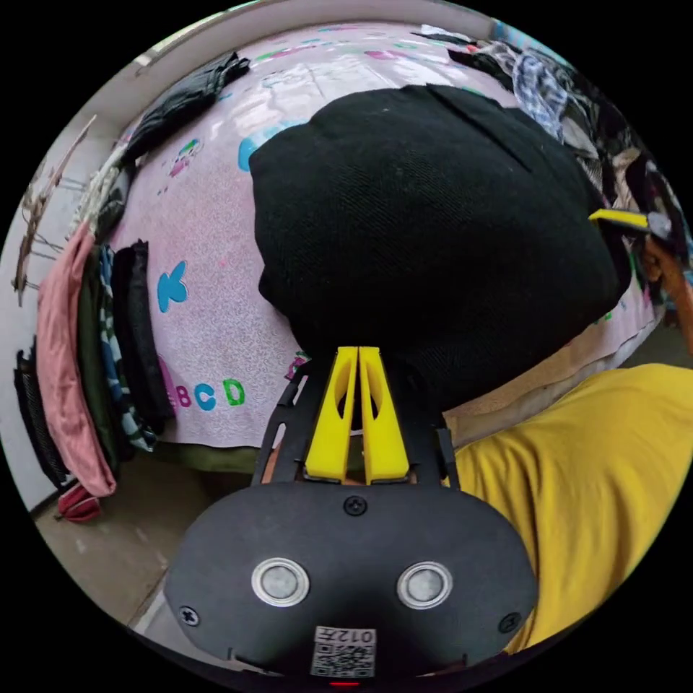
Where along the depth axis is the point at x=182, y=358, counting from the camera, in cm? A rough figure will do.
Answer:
28 cm, roughly.
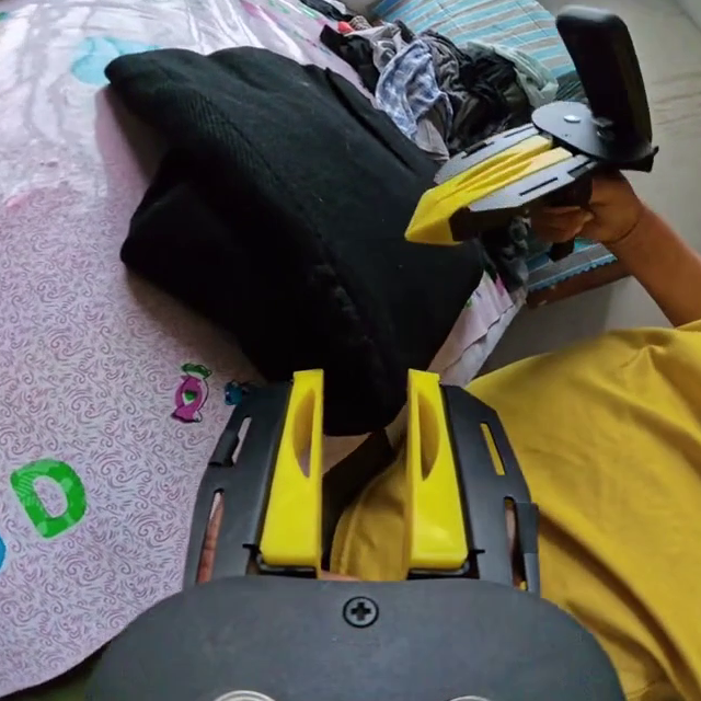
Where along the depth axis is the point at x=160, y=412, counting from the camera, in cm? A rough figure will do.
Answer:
18 cm, roughly.
